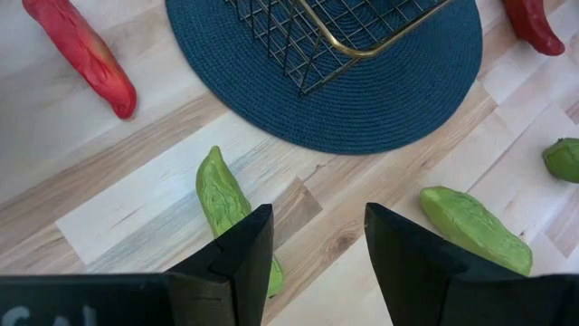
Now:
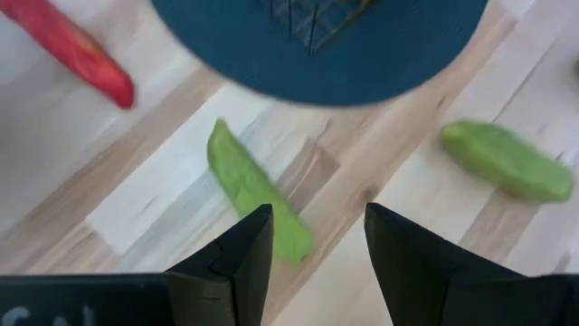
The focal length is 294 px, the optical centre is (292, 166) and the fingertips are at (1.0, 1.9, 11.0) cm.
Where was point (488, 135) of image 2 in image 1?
[461, 204]
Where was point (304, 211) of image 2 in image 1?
[280, 248]
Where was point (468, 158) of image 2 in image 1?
[441, 223]
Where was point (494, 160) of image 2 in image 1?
[464, 229]
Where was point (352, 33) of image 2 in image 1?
[342, 83]
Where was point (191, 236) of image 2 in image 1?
[166, 254]
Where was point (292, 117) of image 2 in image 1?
[284, 155]
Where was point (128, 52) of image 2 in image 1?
[138, 66]
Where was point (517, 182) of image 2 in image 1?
[483, 252]
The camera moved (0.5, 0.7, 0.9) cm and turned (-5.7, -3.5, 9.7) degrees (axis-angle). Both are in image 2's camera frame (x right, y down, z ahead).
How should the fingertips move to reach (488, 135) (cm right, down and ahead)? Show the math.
Same point in image 1: (461, 204)
Lens distortion: small
Without the rotation = (461, 204) rotated by (5.7, 3.5, -9.7) degrees = (487, 144)
Disparity in y = 144 - 135 = 9 px, too small to triangulate
Depth ~ 25.6 cm
Right of the camera ~ 17.3 cm
Down from the camera ~ -2.7 cm
From the fingertips = (right, down, depth) - fingertips = (17.3, -2.7, 25.6) - (1.0, 1.9, 11.0) = (16.3, -4.6, 14.6) cm
Between the fingers? no
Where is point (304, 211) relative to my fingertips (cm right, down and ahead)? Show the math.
Same point in image 1: (280, 248)
Lens distortion: small
Without the rotation = (280, 248) rotated by (5.7, 3.5, -9.7) degrees = (309, 217)
Disparity in y = 217 - 211 = 6 px, too small to triangulate
Depth ~ 26.4 cm
Right of the camera = (x - centre x) * depth / focal length = (304 - 292) * 26.4 / 294 = 1.1 cm
Down from the camera = (y - centre y) * depth / focal length = (211 - 166) * 26.4 / 294 = 4.0 cm
From the fingertips = (right, down, depth) - fingertips = (1.1, 4.0, 26.4) - (1.0, 1.9, 11.0) = (0.1, 2.1, 15.4) cm
Between the fingers? no
